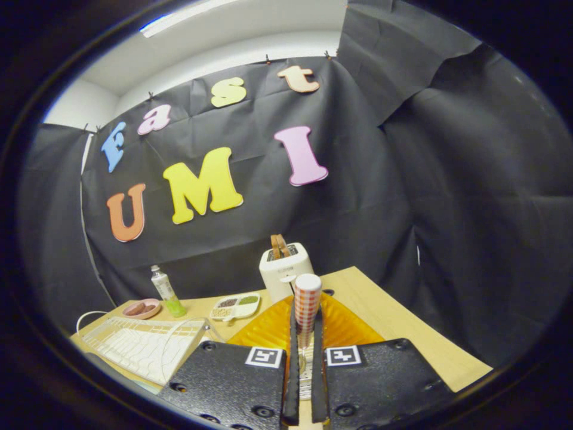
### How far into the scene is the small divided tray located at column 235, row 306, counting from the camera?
It's roughly 0.512 metres from the lens.

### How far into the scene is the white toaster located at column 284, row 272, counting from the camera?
It's roughly 0.401 metres from the lens.

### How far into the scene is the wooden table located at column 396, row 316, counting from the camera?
It's roughly 0.284 metres from the lens.

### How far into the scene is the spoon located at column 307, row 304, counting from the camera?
It's roughly 0.089 metres from the lens.

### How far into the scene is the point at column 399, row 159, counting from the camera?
It's roughly 0.691 metres from the lens.

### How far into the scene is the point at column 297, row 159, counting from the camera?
It's roughly 0.762 metres from the lens.

